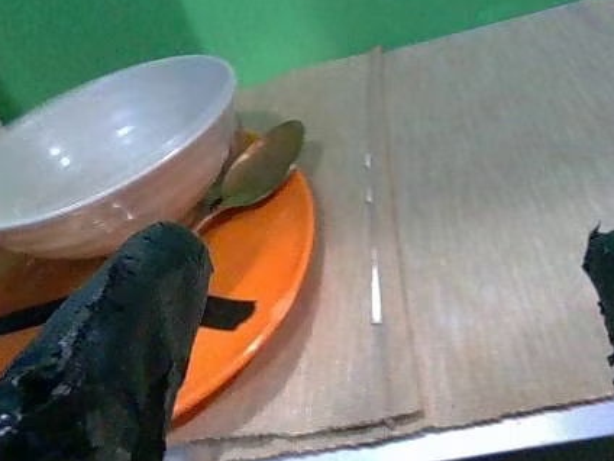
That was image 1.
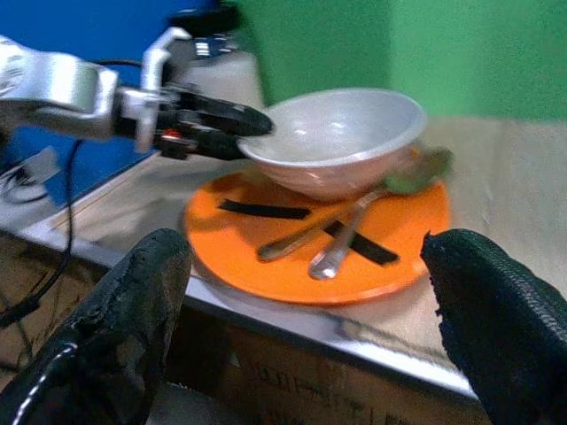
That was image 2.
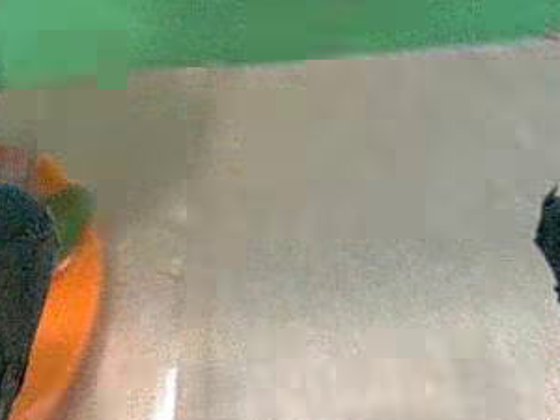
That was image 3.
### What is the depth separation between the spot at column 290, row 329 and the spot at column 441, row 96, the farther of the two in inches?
Estimated 5.3in.

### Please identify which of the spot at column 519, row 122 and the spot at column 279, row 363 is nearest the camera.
The spot at column 279, row 363 is closer.

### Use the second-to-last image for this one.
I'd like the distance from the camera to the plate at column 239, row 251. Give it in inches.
About 11.6in.

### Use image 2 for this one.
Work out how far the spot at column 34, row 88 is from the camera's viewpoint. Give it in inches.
9.8in from the camera.

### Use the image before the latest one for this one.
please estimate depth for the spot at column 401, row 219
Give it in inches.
Close to 11.1in.

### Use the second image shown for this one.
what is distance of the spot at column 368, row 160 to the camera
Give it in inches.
Approximately 9.9in.

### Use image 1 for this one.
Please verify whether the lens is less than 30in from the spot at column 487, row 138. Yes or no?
yes

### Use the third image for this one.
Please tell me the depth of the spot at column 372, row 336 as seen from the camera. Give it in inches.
Roughly 10.6in.

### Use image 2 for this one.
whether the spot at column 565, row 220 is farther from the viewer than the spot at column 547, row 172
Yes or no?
no

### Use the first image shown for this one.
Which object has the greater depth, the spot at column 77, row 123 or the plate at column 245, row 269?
The spot at column 77, row 123 is the farther one.

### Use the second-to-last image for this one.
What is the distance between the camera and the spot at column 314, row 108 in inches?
14.8in from the camera.

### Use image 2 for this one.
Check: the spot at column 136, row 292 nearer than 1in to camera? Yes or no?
no

